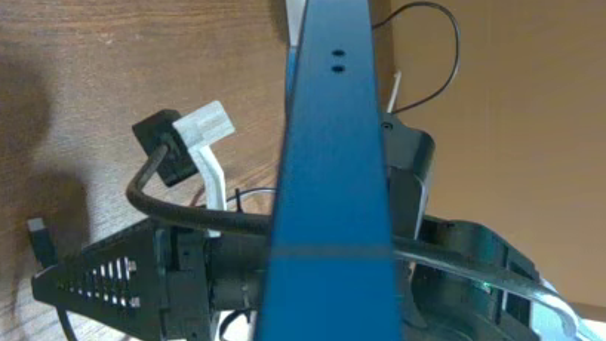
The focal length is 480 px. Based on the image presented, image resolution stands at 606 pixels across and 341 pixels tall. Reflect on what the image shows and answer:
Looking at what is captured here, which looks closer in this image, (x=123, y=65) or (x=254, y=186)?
(x=123, y=65)

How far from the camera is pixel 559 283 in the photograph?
0.89 metres

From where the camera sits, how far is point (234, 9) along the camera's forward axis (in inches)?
18.78

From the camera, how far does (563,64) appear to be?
78.5 centimetres

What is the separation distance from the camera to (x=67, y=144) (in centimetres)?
32.5

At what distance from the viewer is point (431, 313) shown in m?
0.26

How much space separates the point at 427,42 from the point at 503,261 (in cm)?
68.7

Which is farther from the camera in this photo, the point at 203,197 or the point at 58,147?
the point at 203,197

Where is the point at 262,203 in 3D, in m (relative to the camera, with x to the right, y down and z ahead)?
(-0.042, 0.037, 0.529)

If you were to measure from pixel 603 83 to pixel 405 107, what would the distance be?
345mm

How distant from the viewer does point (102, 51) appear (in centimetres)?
34.8

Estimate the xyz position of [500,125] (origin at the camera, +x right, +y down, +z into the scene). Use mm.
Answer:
(364, -83, 863)

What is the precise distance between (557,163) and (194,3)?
0.70 meters

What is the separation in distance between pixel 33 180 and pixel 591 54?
81.1 centimetres

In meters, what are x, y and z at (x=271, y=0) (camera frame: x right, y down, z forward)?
(-0.032, -0.184, 0.536)

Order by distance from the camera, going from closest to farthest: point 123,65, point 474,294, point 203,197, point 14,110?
point 474,294 < point 14,110 < point 123,65 < point 203,197

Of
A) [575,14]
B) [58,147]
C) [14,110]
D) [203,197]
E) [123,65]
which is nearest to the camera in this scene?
[14,110]

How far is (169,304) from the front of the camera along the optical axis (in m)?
0.27

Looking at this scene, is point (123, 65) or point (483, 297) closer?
point (483, 297)

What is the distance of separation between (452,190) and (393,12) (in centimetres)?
36.1

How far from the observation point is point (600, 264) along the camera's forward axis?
0.84m

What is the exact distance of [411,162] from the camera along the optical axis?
0.756 feet

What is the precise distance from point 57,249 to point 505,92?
0.76 meters
